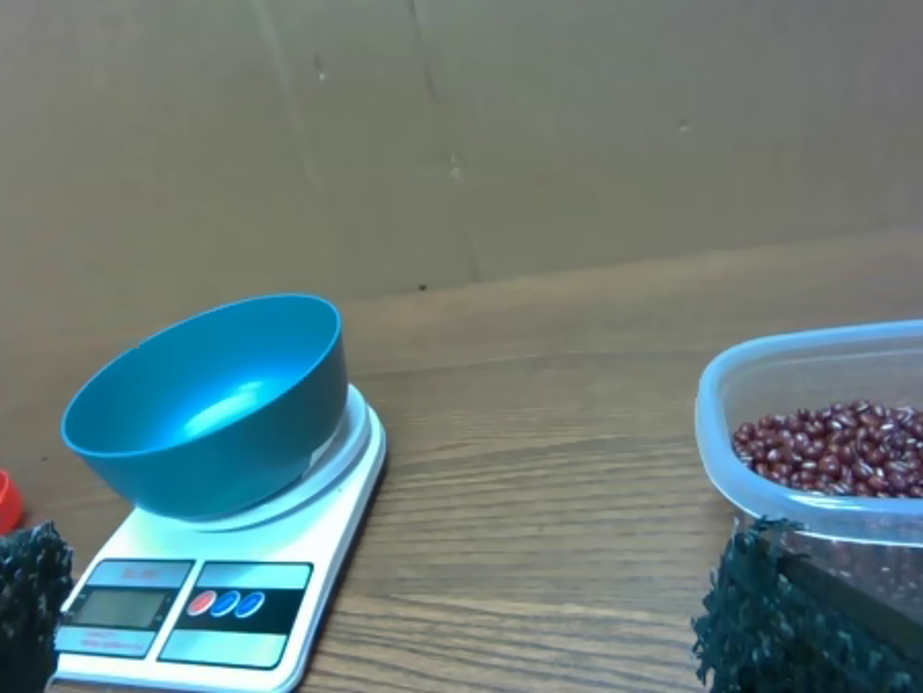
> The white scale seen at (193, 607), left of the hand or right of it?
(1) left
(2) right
(1) left
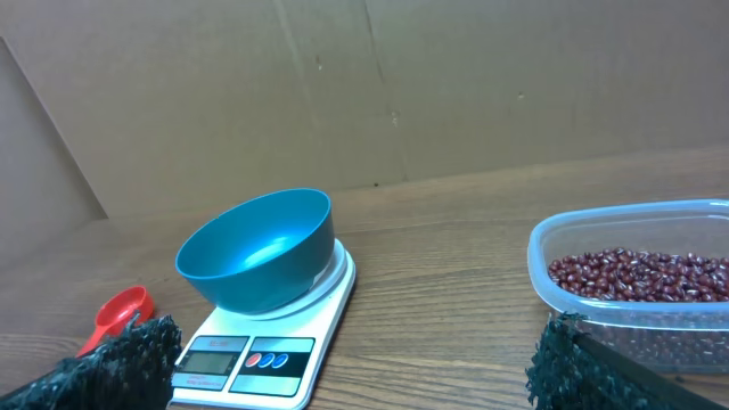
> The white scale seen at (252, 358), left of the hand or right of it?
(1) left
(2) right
(1) left
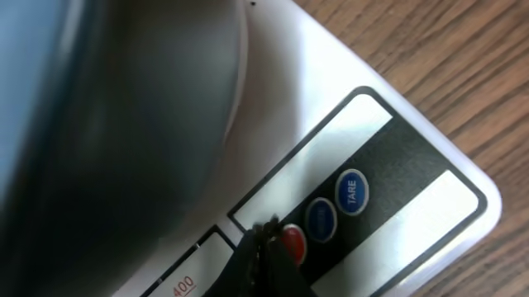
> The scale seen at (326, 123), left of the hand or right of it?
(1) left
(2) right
(2) right
